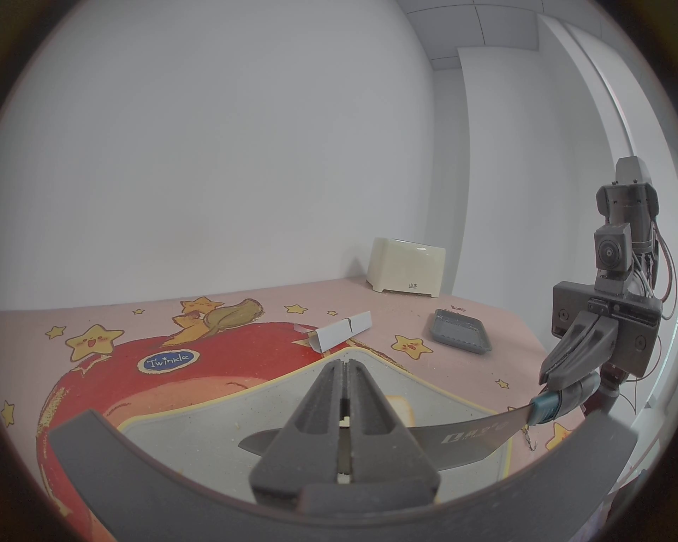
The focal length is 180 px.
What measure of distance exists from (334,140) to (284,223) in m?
0.30

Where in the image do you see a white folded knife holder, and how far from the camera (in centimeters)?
(342, 331), 23.2 centimeters

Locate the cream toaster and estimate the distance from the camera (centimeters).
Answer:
(408, 268), 51.2 centimeters

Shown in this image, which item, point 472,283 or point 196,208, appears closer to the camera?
point 196,208

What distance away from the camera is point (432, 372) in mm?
185

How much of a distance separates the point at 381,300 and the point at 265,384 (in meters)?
0.35

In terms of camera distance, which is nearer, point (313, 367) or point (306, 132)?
point (313, 367)

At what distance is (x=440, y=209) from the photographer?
1.19m

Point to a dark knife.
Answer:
(467, 439)

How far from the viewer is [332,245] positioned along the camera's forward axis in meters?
0.55

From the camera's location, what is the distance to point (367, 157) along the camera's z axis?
594 millimetres

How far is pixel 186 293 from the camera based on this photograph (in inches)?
10.63

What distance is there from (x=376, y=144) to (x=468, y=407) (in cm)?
78.8

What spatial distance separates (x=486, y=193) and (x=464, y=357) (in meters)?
1.25

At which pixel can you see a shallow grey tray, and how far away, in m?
[461, 331], 0.291 m

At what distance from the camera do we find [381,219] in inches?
29.22

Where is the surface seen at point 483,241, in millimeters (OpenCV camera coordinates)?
(952, -183, 998)

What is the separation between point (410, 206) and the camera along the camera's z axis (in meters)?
0.94

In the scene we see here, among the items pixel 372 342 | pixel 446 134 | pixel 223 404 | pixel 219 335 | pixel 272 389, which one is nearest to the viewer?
pixel 223 404

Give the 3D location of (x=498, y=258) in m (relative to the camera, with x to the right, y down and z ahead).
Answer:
(1.040, -0.072, 0.952)

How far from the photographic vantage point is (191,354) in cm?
15.0
